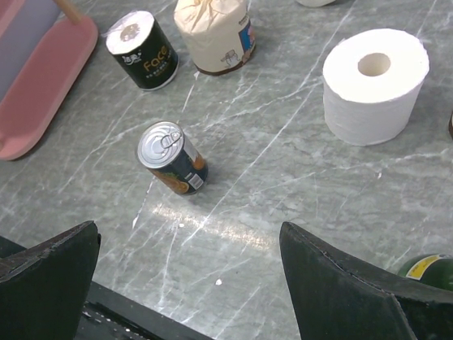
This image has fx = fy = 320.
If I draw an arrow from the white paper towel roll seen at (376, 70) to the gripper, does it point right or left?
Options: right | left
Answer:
left
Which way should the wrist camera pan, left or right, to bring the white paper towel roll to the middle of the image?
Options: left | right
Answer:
right
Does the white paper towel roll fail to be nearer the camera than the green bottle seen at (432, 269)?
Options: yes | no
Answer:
yes
